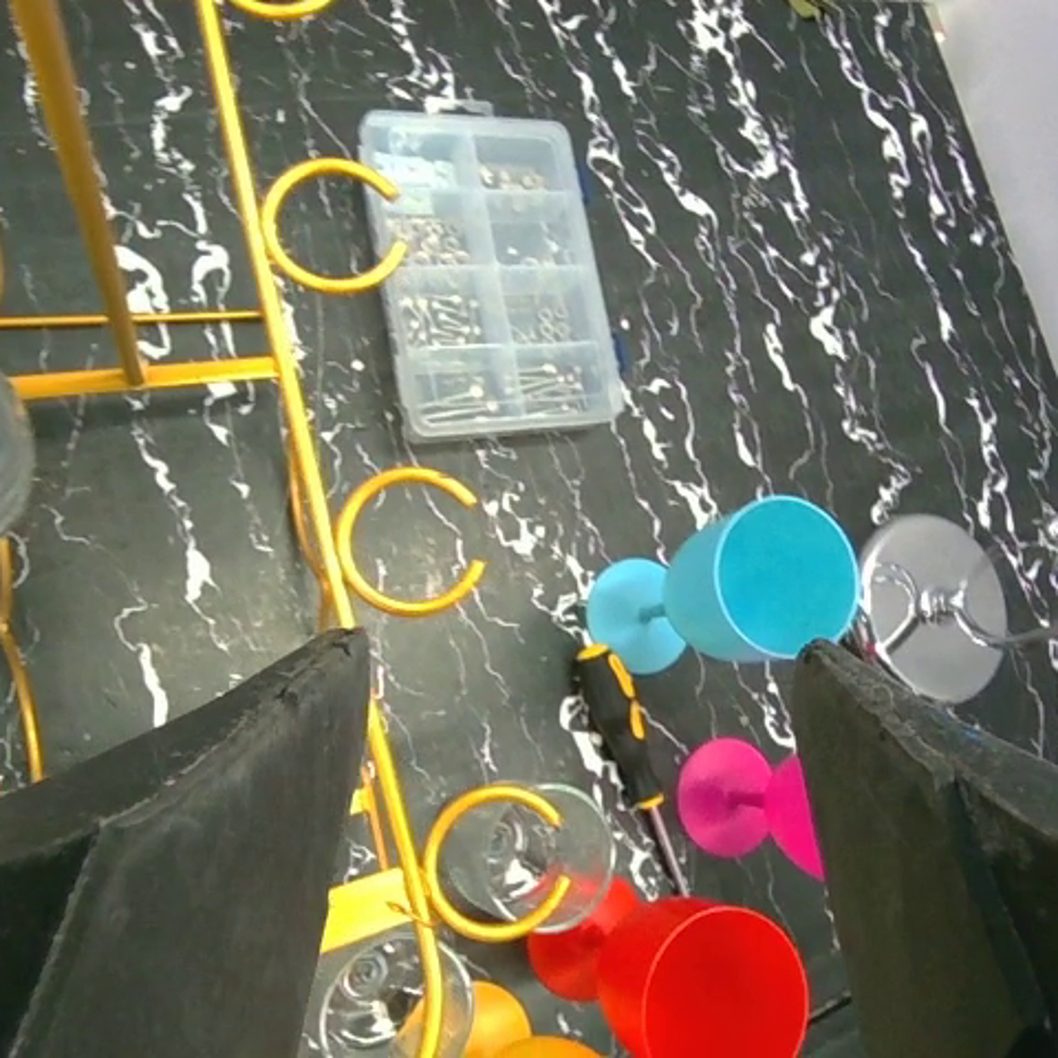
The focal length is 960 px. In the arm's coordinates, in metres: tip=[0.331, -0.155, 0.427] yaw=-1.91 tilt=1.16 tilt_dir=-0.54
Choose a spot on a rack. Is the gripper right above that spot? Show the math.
Rack: pixel (384, 902)
Spot straight below the gripper: (266, 733)
Offset right in the image ~ -0.009 m (as if seen from straight overhead; perspective puts the point's pixel right of the landing spot)
Offset up in the image ~ -0.047 m
Image right, in the arm's axes = (cos(yaw), sin(yaw)) = (cos(-1.91), sin(-1.91)) = (-0.333, -0.943)
Image up, in the arm's axes = (-sin(yaw), cos(yaw)) = (0.943, -0.333)
Move = offset right * image right + offset up * image up = -0.009 * (-0.333, -0.943) + (-0.047) * (0.943, -0.333) = (-0.041, 0.024) m
Goal = tip + move = (0.331, -0.155) + (-0.041, 0.024) = (0.290, -0.131) m
Distance to move = sqrt((-0.041)**2 + 0.024**2) = 0.048 m
Lined up (within 0.02 m)? 0.048 >= 0.02, so no
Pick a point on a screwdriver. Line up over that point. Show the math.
Screwdriver: pixel (611, 699)
Spot straight below the gripper: (266, 733)
Offset right in the image ~ 0.194 m
Offset up in the image ~ 0.022 m
Image right, in the arm's axes = (cos(yaw), sin(yaw)) = (cos(-1.91), sin(-1.91)) = (-0.333, -0.943)
Image up, in the arm's axes = (-sin(yaw), cos(yaw)) = (0.943, -0.333)
Move = offset right * image right + offset up * image up = 0.194 * (-0.333, -0.943) + 0.022 * (0.943, -0.333) = (-0.044, -0.190) m
Goal = tip + move = (0.331, -0.155) + (-0.044, -0.190) = (0.287, -0.345) m
Distance to move = sqrt((-0.044)**2 + (-0.190)**2) = 0.195 m
Lined up already (within 0.02 m)? 0.195 >= 0.02, so no
